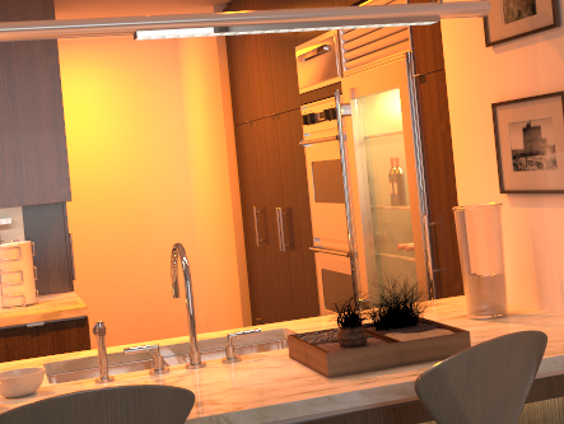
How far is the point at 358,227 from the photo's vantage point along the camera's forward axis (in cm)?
530

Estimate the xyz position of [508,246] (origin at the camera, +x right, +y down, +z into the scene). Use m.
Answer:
(0.75, 0.12, 3.70)

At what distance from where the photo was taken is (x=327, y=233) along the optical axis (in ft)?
19.2

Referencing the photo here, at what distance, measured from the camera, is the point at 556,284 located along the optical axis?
3403 mm

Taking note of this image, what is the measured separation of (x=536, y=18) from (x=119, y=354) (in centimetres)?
166

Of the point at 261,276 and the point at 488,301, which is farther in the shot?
the point at 261,276

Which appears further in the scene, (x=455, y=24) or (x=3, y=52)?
(x=3, y=52)

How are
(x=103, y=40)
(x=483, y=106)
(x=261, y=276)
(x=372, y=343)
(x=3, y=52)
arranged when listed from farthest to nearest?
(x=103, y=40) → (x=261, y=276) → (x=3, y=52) → (x=483, y=106) → (x=372, y=343)

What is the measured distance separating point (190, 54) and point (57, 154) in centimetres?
359

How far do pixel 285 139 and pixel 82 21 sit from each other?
355 centimetres

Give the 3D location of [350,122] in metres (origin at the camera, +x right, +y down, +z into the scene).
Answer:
(0.32, -0.41, 5.24)

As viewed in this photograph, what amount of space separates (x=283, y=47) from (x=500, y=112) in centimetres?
291

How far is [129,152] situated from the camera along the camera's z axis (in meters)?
9.30

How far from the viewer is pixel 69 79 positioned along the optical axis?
30.1ft

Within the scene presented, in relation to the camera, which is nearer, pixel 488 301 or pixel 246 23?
pixel 246 23

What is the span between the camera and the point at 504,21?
11.5 feet

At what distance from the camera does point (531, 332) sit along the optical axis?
7.96ft

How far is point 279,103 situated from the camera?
6.57 meters

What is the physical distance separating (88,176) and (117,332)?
1.27m

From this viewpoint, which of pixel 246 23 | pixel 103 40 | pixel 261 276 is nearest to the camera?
pixel 246 23

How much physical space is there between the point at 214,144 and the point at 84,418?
603 cm

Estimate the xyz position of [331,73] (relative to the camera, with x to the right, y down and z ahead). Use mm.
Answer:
(241, -676, 5480)

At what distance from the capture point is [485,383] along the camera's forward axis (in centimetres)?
235
